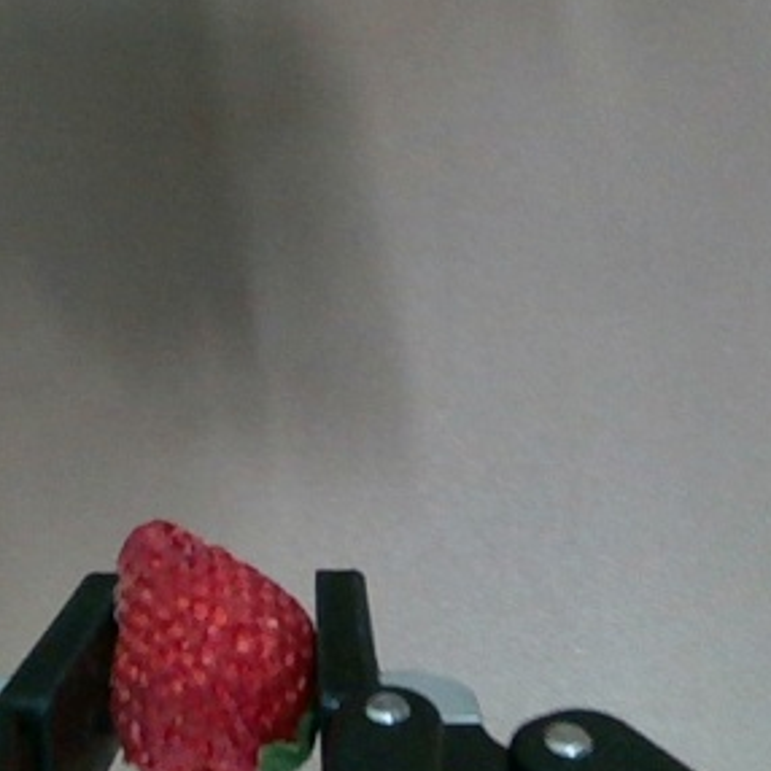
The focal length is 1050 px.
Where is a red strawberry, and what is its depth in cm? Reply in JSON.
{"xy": [217, 645], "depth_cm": 12.6}
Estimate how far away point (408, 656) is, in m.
0.230
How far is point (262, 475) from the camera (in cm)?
23.5
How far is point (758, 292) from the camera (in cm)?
24.0
